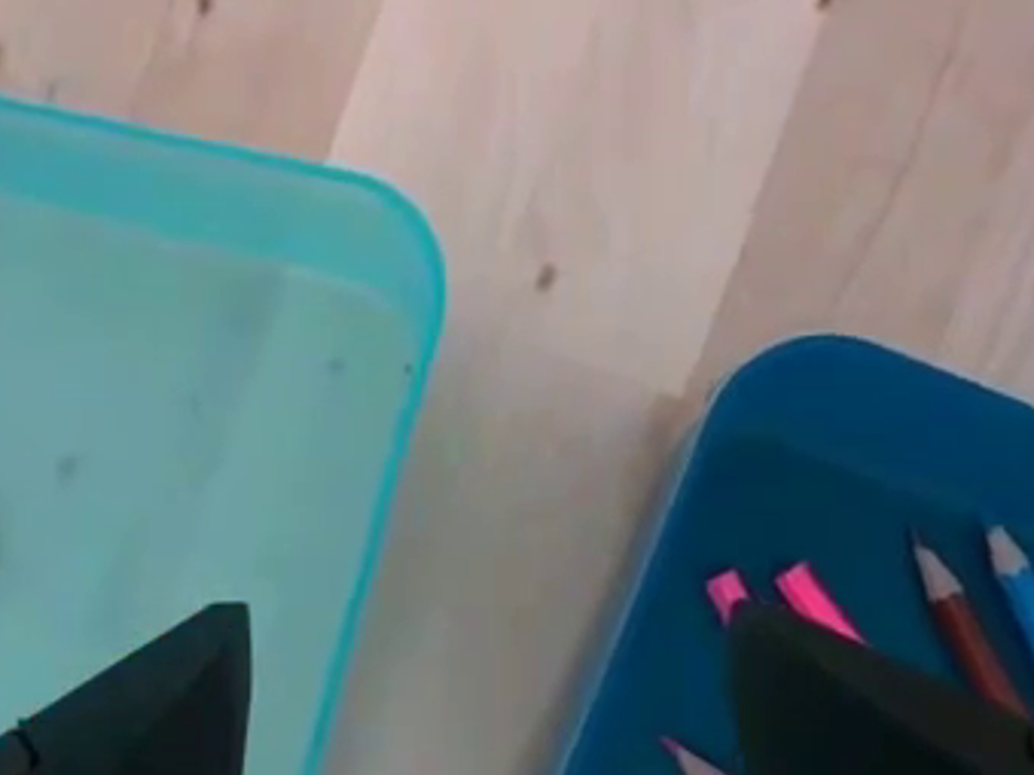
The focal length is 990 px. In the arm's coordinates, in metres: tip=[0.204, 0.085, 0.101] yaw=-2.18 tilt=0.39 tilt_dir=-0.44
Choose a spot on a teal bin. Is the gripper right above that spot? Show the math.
Teal bin: pixel (333, 318)
Where the gripper would land: (487, 581)
Gap right in the image ≈ -0.035 m
Gap up in the image ≈ 0.060 m
Image right, in the arm's axes = (cos(yaw), sin(yaw)) = (cos(-2.18), sin(-2.18)) = (-0.572, -0.820)
Image up, in the arm's axes = (-sin(yaw), cos(yaw)) = (0.820, -0.572)
Move = gap right · image right + gap up · image up = -0.035 · (-0.572, -0.820) + 0.060 · (0.820, -0.572) = (0.069, -0.006) m
Target = tip + move = (0.204, 0.085) + (0.069, -0.006) = (0.273, 0.079) m
Distance to move = √(0.069² + (-0.006)²) = 0.069 m
Lined up (within 0.02 m)? 0.069 ≥ 0.02, so no
